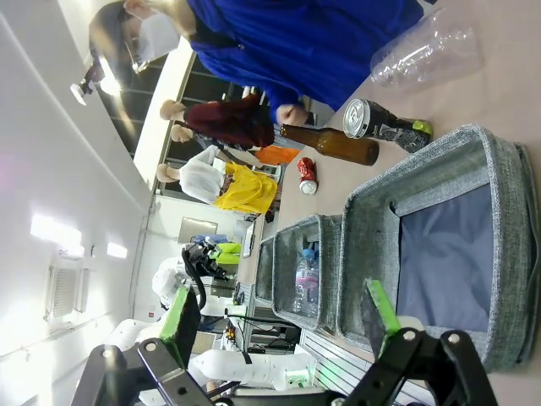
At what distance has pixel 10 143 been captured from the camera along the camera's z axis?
160.4 centimetres

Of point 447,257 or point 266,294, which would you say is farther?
point 266,294

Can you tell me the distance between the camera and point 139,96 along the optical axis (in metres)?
4.51

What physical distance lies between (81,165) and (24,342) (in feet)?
6.25

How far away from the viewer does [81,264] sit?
9.912 feet

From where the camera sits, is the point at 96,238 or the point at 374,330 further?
the point at 96,238

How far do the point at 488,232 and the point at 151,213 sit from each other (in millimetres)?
5526

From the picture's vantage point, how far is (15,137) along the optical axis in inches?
65.05

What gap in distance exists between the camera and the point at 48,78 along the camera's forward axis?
190.5 centimetres

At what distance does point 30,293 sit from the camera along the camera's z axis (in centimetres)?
194.5

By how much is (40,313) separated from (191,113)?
2203 mm

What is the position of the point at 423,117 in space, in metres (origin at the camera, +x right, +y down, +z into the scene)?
(0.239, -0.146, 0.427)

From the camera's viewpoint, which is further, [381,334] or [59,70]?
[59,70]

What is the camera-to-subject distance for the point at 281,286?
78.3 centimetres

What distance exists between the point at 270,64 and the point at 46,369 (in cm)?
311.1

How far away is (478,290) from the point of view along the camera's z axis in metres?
0.27

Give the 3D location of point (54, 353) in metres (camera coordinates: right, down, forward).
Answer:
(-2.154, 1.415, 2.261)

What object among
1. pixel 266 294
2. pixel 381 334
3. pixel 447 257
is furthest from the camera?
pixel 266 294

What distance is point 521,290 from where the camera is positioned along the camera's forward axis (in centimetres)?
18.6

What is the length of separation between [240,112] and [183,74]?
3.43 m

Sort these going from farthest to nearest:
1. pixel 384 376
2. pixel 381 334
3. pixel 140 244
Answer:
pixel 140 244 > pixel 381 334 > pixel 384 376

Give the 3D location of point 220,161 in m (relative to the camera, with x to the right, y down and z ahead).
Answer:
(-0.490, -0.467, 2.865)

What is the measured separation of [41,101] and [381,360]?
2.80 m
